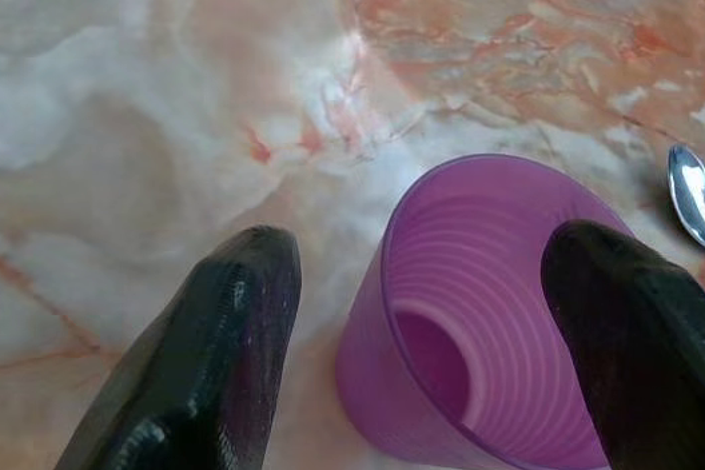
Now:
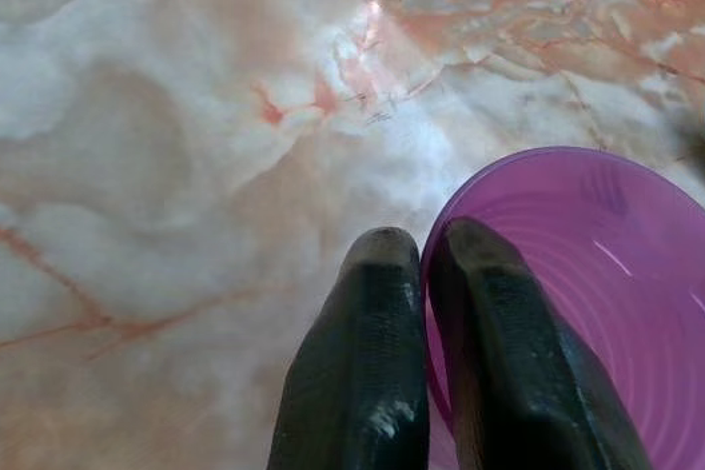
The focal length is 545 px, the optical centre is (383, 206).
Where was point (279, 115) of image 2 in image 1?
[267, 154]
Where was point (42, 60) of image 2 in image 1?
[40, 92]
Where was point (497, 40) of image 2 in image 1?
[475, 89]
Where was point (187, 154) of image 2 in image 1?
[177, 188]
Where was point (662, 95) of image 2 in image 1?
[627, 145]
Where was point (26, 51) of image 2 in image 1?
[24, 83]
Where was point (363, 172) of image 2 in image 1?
[345, 211]
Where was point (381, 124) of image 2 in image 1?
[363, 166]
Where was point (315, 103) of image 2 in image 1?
[302, 143]
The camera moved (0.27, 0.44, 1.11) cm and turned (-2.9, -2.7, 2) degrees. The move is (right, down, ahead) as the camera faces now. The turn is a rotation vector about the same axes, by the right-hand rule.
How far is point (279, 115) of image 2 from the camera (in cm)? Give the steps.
In image 1: (267, 154)
Lens distortion: small
With the camera's turn undone = (267, 154) rotated by (2.9, 2.7, -2) degrees = (291, 130)
Shift in y = 130 − 115 = 15 px
Pixels from centre = 130 − 206 = -76 px
Depth = (focal length × move down − pixels from centre × move ahead) / shift = (545 × 0.44 − (-76) × 1.11) / 15 = (239.8 − (-84.36)) / 15 = 324.16 / 15 = 21.6 cm
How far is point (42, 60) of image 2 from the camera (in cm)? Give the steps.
In image 1: (40, 92)
Lens distortion: small
With the camera's turn undone = (40, 92) rotated by (2.9, 2.7, -2) degrees = (67, 78)
Shift in x = 67 − 42 = 25 px
Pixels from centre = 67 − 383 = -316 px
Depth = (focal length × move right − pixels from centre × move ahead) / shift = (545 × 0.27 − (-316) × 1.11) / 25 = (147.15 − (-350.76)) / 25 = 497.91 / 25 = 19.9 cm
